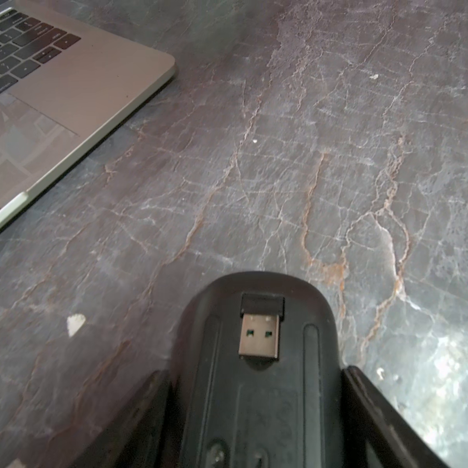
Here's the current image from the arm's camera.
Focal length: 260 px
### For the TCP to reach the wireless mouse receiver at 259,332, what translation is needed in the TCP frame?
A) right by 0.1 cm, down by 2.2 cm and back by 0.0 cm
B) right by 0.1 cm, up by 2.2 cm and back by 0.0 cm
B

